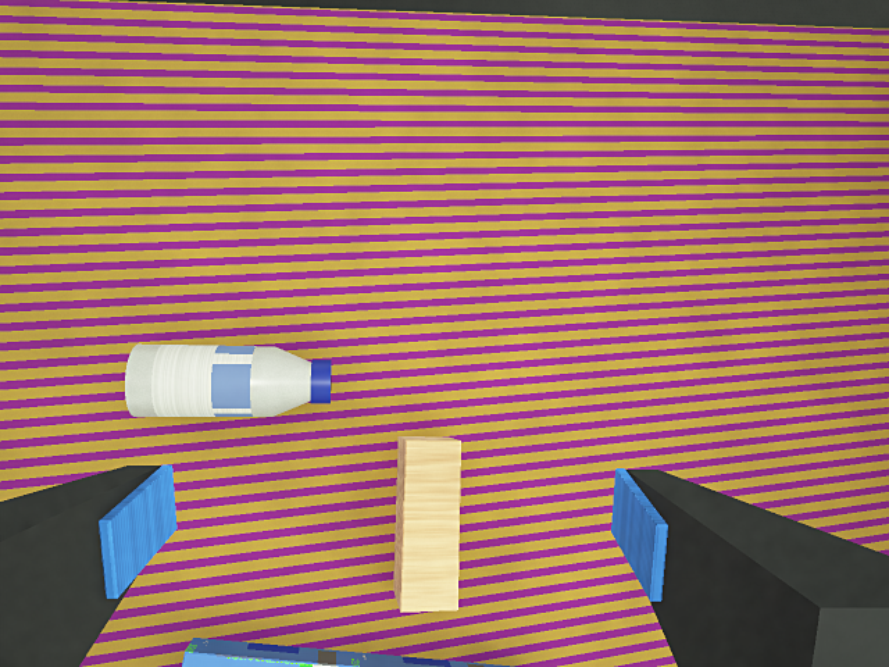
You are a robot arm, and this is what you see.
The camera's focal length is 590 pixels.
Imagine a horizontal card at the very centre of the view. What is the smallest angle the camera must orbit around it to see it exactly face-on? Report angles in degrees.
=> 12
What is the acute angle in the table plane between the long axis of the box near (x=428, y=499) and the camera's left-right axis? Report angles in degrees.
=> 89
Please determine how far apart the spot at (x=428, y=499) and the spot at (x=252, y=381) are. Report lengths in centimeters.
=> 14
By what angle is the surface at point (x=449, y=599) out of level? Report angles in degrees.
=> 1
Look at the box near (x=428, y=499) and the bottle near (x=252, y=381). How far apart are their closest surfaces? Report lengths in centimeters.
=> 5
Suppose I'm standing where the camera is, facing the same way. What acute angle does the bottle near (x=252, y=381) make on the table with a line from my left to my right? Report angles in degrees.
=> 0
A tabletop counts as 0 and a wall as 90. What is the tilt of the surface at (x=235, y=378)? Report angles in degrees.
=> 2
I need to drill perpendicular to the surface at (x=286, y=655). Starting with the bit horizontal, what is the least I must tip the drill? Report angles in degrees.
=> 2
